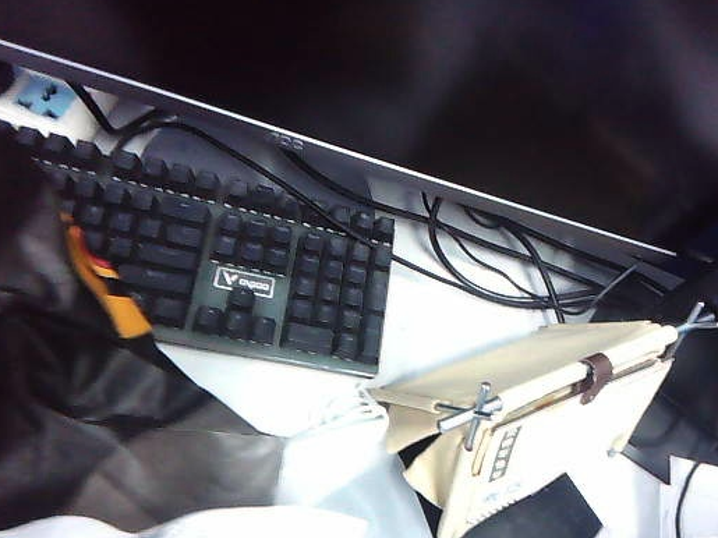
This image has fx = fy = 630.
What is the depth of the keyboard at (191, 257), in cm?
49.0
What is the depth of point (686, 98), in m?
0.369
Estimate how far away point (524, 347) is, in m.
0.519
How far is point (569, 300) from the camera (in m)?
0.621
